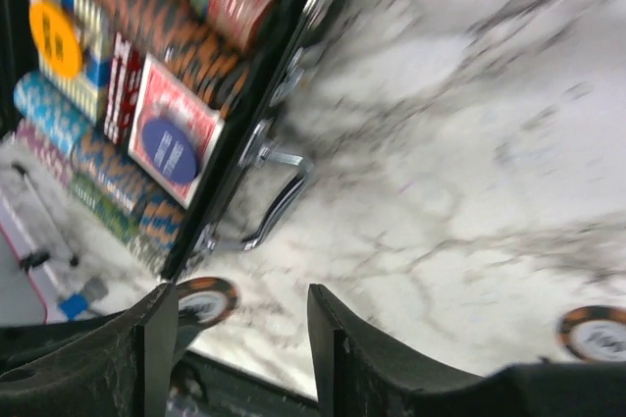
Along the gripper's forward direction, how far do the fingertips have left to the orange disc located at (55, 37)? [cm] approximately 19.2 cm
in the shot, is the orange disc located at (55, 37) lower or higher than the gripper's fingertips higher
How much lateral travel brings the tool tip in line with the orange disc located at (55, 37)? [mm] left 126 mm
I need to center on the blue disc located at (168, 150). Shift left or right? left
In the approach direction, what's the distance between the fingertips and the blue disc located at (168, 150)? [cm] approximately 13.8 cm
